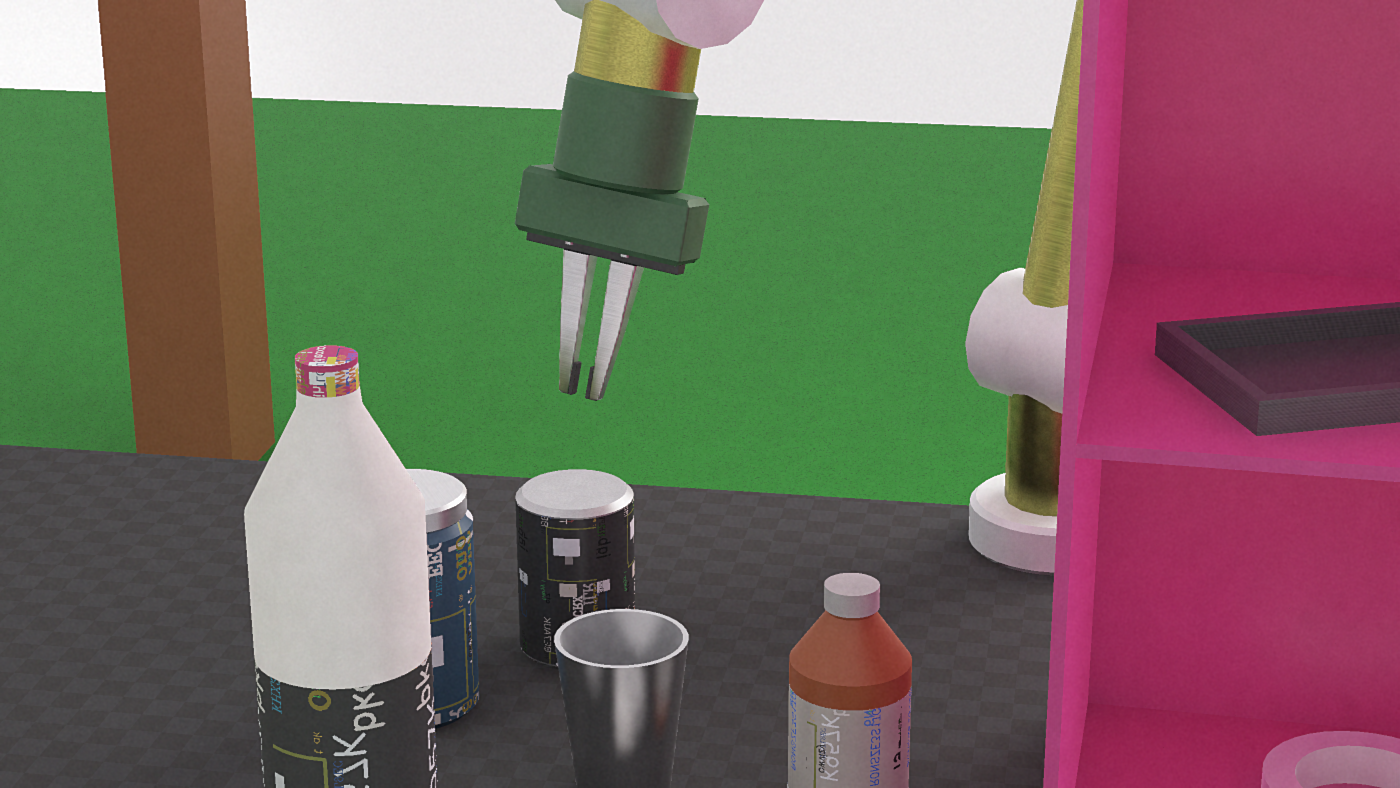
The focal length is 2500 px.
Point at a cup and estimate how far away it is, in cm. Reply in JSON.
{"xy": [623, 699], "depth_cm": 136.8}
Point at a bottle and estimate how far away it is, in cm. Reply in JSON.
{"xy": [340, 596], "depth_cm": 119.5}
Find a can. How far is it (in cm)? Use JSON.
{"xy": [571, 553], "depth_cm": 154.1}
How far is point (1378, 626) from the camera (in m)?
1.460
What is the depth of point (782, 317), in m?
4.566
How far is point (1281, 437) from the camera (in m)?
1.163
